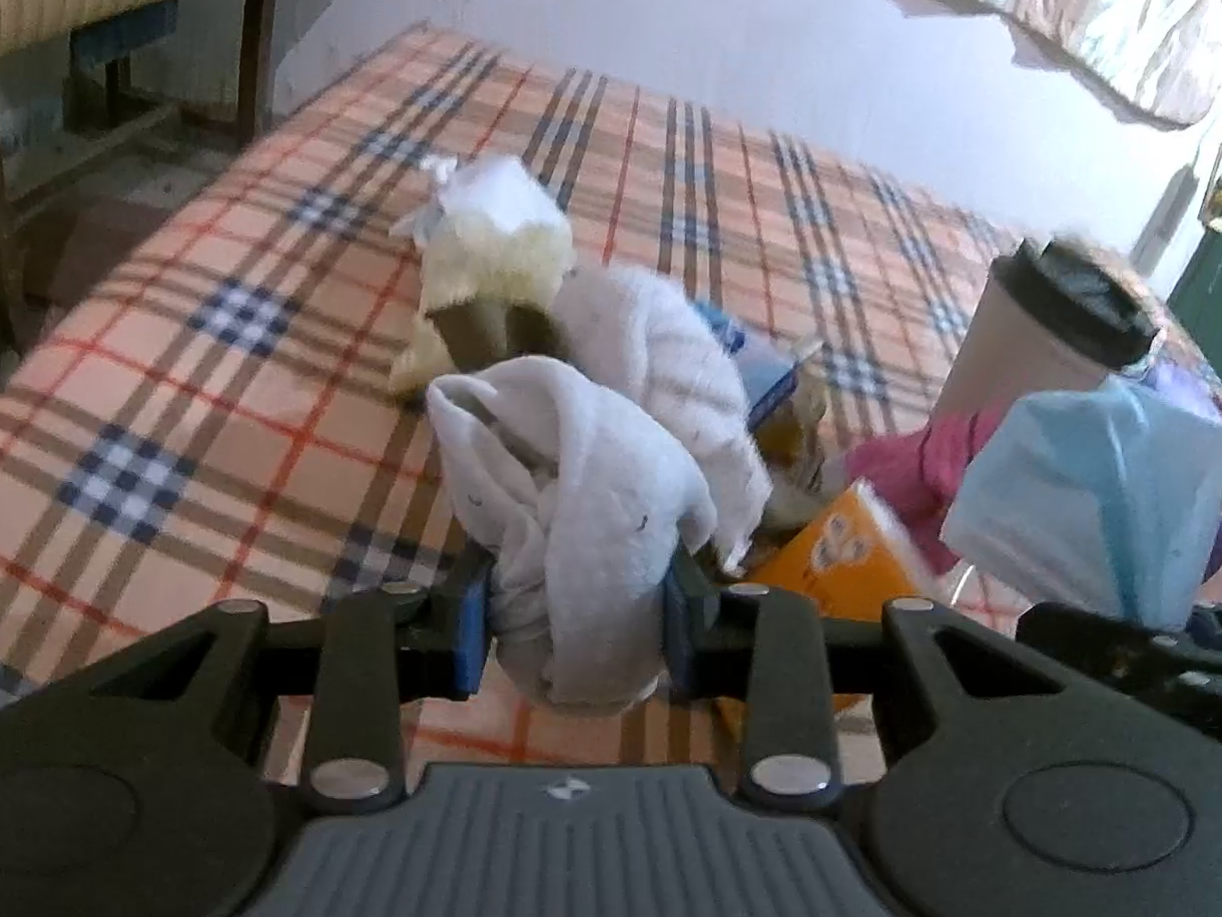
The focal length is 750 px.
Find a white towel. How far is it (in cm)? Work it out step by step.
Pixel: (658, 341)
Opposite edges: (582, 266), (765, 505)
Apparent span = √((765 − 582)² + (505 − 266)²) = 301 px
True span ≈ 9.8 cm
Depth = focal length × true span / apparent span = 750 × 9.8 / 301 = 24.4 cm
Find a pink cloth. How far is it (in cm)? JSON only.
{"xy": [928, 462], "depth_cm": 24.9}
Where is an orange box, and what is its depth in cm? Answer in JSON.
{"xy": [837, 552], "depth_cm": 20.2}
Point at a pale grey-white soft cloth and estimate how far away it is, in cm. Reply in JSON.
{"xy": [578, 501], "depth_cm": 12.2}
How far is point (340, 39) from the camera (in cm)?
109.8
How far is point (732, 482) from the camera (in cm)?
21.3
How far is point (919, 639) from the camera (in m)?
0.08
